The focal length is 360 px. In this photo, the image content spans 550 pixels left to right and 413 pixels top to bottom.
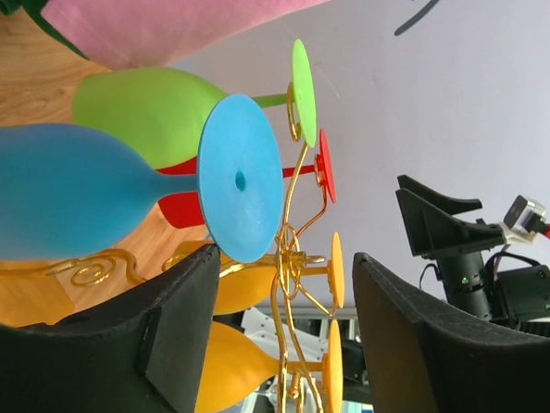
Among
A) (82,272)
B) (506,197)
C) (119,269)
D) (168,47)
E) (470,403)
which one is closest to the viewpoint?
(470,403)

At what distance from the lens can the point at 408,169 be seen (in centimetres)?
75.1

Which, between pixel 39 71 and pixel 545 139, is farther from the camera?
pixel 545 139

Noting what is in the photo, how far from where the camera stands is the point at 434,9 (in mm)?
609

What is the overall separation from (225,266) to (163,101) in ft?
0.420

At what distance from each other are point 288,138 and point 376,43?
0.251 meters

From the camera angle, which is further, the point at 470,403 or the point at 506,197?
the point at 506,197

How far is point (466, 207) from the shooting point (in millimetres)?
497

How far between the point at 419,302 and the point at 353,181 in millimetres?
720

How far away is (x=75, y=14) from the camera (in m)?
0.279

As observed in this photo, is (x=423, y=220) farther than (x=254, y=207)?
Yes

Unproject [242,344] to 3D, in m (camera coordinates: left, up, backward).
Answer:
(0.028, -0.116, -0.305)

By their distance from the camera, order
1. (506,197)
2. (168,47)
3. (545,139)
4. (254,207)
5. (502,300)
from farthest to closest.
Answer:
(506,197) → (545,139) → (502,300) → (168,47) → (254,207)

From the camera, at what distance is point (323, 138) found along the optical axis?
1.142 ft

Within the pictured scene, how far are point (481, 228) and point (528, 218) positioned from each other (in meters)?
0.079

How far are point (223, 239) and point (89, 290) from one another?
43.8 cm

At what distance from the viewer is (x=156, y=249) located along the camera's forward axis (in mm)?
656

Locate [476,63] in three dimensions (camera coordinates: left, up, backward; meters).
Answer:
(-0.361, 0.257, -0.633)

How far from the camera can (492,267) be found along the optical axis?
1.469 ft

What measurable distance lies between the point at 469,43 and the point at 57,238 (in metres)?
0.697

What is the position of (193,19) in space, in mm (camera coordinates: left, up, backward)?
(64, 145, -281)

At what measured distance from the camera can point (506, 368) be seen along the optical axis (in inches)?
1.84

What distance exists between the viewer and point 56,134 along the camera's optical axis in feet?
0.611
